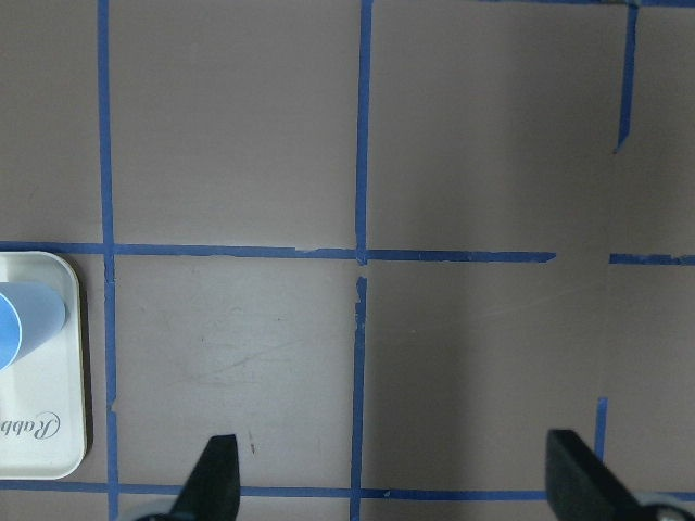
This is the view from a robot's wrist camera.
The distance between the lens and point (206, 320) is 19.1in.
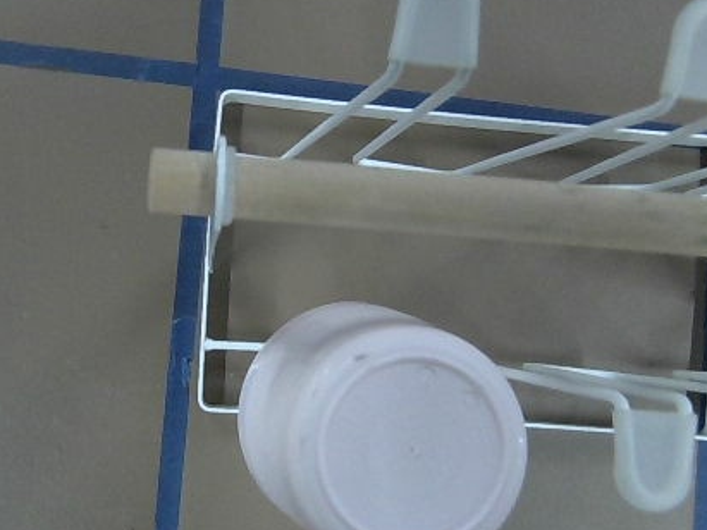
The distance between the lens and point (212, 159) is 6.5in.
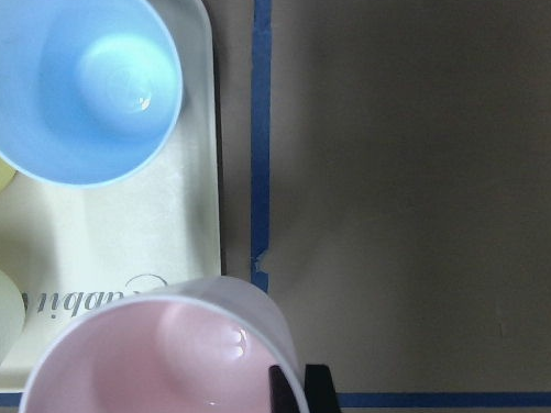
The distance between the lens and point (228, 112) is 10.4in.
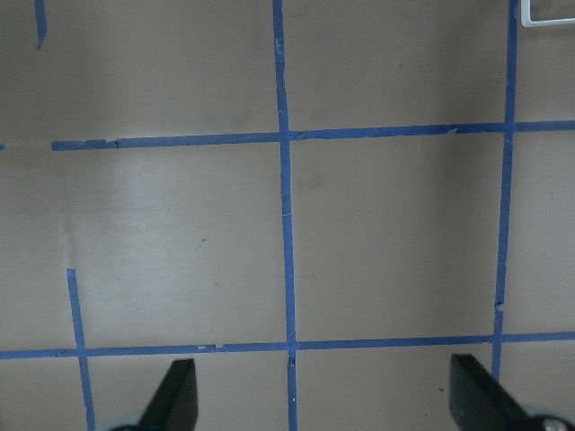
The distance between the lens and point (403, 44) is 16.8in.
